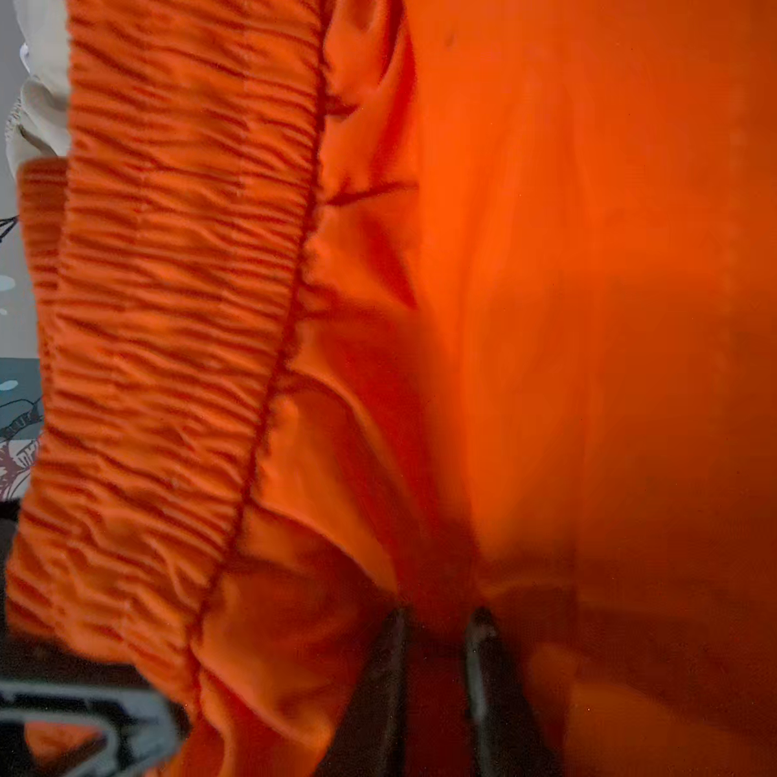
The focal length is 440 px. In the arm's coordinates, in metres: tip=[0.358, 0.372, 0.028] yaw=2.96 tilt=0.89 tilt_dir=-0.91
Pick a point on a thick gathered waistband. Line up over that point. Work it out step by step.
Thick gathered waistband: pixel (168, 303)
Going straight down, the gripper lands at: (431, 631)
Gap right in the picture ≈ -0.030 m
Gap up in the picture ≈ 0.064 m
Picture right, in the arm's axes = (cos(yaw), sin(yaw)) = (cos(2.96), sin(2.96)) = (-0.984, 0.181)
Picture up, in the arm's axes = (-sin(yaw), cos(yaw)) = (-0.181, -0.984)
Move = gap right × picture right + gap up × picture up = -0.030 × (-0.984, 0.181) + 0.064 × (-0.181, -0.984) = (0.018, -0.068) m
Target = tip + move = (0.358, 0.372) + (0.018, -0.068) = (0.376, 0.304) m
Distance to move = √(0.018² + (-0.068)²) = 0.070 m
Already lined up (within 0.02 m)? 0.070 ≥ 0.02, so no
